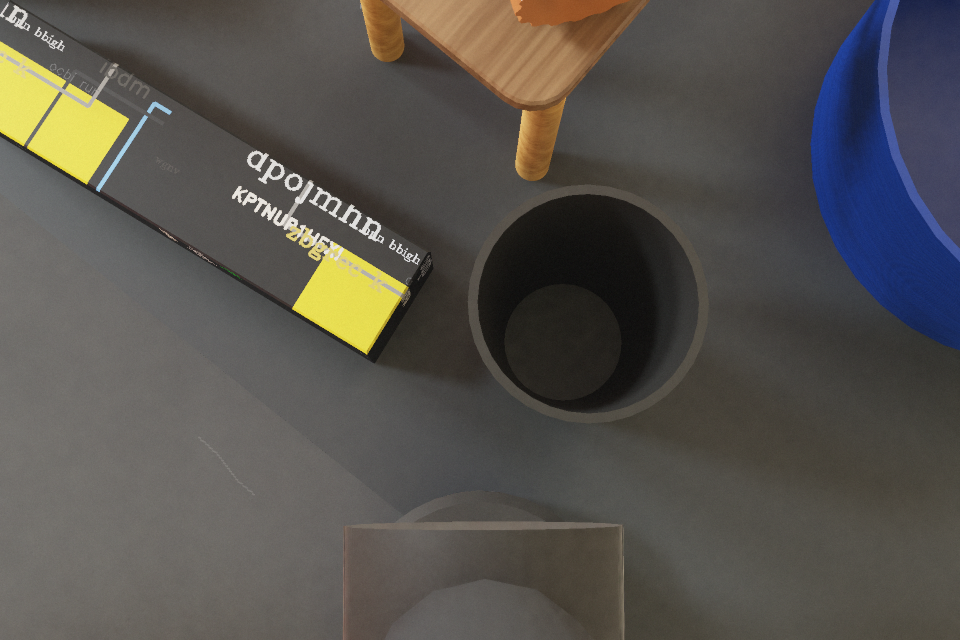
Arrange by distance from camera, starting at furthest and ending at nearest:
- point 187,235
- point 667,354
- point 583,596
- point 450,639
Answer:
point 187,235, point 667,354, point 583,596, point 450,639

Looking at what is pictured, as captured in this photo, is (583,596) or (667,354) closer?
(583,596)

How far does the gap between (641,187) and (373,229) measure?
11.3 cm

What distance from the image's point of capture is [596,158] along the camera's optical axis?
0.521 metres

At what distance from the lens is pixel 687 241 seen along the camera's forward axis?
40.1 centimetres

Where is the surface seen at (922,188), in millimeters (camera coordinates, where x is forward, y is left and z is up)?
(517, -174, 52)

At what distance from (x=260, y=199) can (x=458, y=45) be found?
0.118 meters

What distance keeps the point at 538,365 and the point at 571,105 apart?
10.6cm

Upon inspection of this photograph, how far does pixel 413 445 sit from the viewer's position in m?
0.507

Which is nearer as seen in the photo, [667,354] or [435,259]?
[667,354]

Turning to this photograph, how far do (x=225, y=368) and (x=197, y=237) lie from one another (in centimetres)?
5.9

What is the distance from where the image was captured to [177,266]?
20.27 inches

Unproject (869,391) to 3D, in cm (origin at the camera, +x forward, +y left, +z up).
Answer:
(51.1, -15.2, -2.8)

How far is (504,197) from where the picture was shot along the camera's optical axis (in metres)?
0.519

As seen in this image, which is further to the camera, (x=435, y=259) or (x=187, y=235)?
(x=435, y=259)

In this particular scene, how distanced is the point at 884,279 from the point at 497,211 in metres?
0.150

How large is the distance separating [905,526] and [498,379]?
0.661 feet

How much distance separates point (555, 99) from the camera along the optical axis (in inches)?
15.52

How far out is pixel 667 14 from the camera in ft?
1.736

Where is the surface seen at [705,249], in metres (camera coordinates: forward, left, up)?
(0.517, -0.089, 0.028)

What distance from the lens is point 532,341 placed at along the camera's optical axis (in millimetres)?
508

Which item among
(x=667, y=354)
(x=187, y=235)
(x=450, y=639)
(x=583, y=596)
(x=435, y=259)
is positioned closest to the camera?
(x=450, y=639)

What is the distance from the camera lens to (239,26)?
52.7 cm
